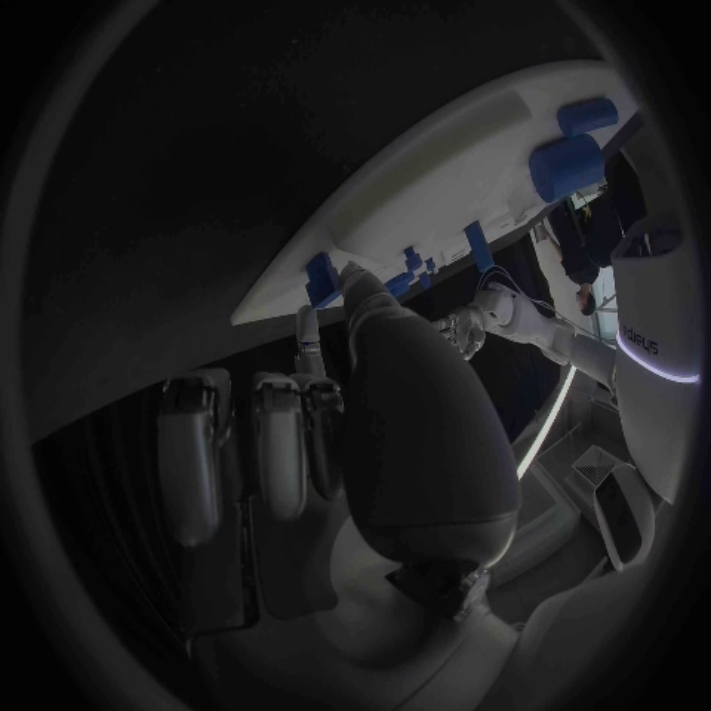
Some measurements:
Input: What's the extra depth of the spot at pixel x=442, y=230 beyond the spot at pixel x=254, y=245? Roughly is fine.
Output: 4 cm.
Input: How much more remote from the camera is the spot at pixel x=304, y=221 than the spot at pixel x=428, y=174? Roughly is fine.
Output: 3 cm.
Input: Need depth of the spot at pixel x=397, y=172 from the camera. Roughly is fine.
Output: 7 cm.
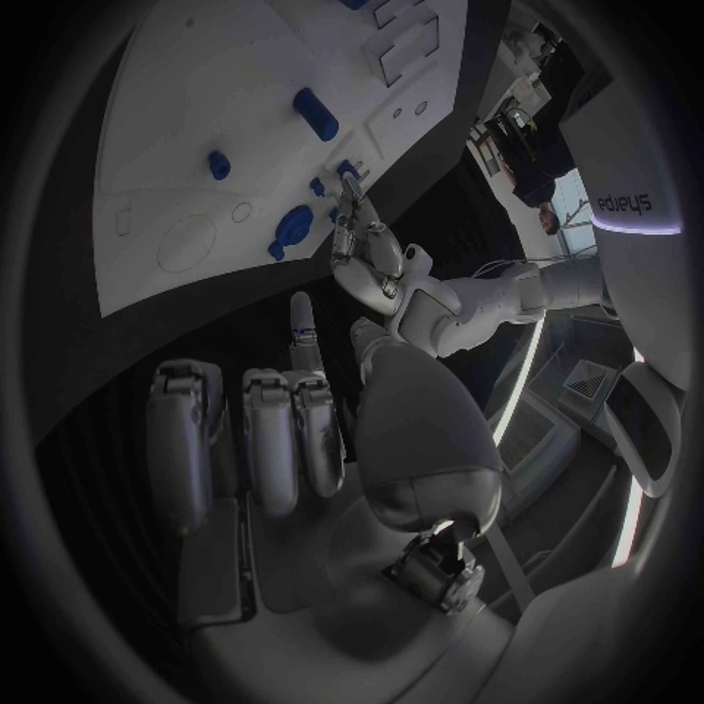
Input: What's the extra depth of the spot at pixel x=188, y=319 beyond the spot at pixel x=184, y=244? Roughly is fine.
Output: 10 cm.
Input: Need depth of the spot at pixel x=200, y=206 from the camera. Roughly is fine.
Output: 12 cm.
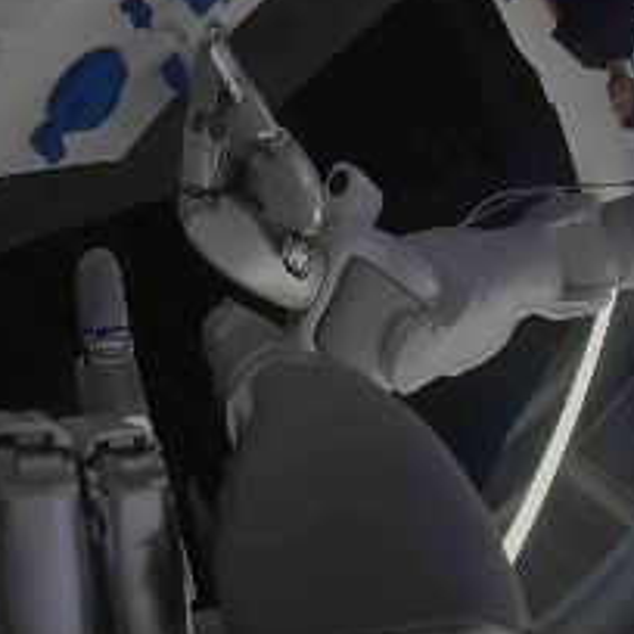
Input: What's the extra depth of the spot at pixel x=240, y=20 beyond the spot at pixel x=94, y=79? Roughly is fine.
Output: 13 cm.
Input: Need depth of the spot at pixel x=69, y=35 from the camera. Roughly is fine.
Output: 19 cm.
